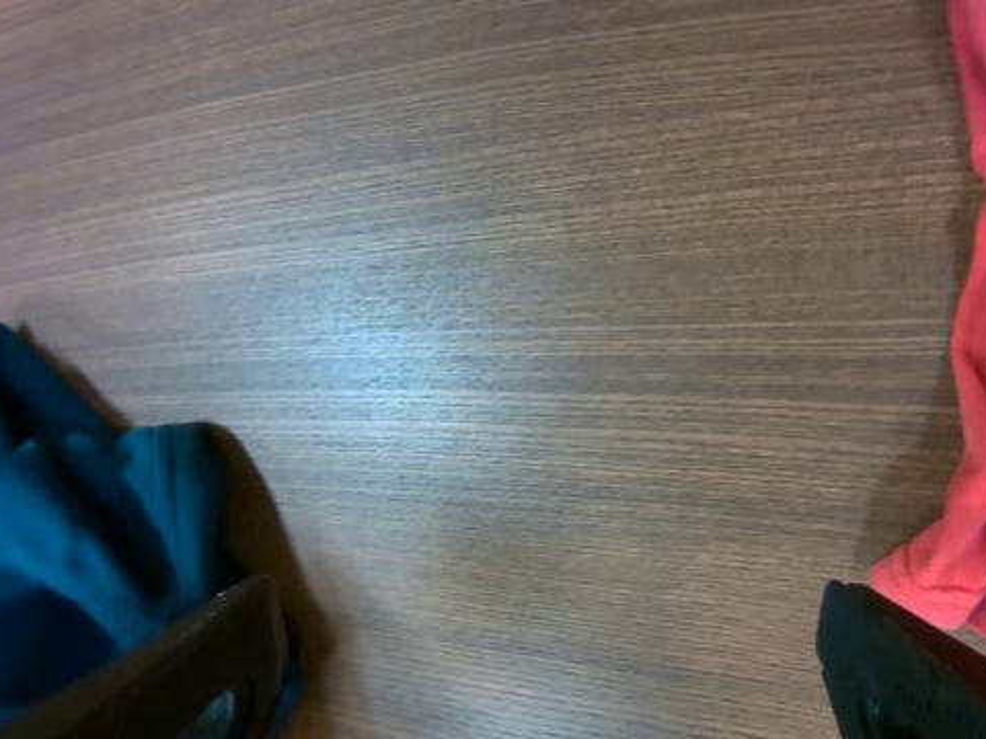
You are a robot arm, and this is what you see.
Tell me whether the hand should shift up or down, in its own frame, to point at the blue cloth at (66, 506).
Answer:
down
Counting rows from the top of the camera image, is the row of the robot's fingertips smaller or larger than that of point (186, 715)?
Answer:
smaller
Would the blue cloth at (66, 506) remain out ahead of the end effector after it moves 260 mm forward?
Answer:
no
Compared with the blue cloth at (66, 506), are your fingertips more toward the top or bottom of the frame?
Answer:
bottom
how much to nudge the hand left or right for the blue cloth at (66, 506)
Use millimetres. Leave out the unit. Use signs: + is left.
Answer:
+208
